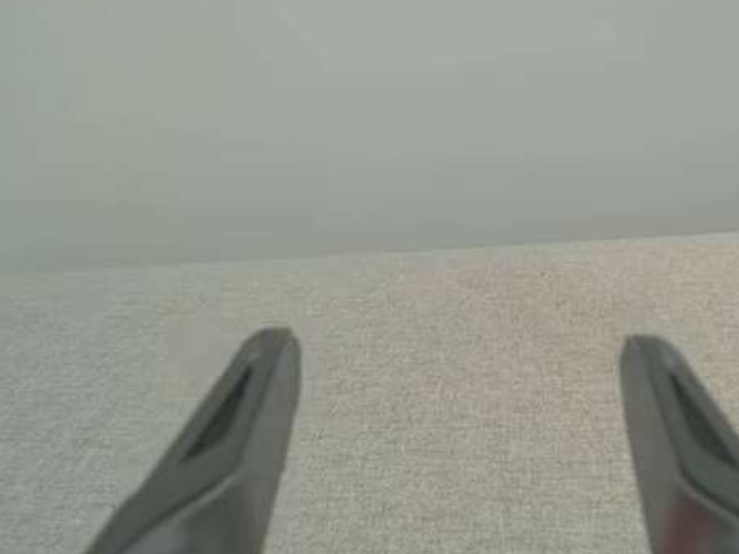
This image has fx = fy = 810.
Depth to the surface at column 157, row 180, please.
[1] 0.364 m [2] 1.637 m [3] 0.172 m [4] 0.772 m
[4] 0.772 m
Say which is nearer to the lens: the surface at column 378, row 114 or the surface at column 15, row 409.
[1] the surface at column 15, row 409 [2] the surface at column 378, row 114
[1] the surface at column 15, row 409
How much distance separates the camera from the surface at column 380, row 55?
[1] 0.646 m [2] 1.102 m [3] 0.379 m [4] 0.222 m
[1] 0.646 m
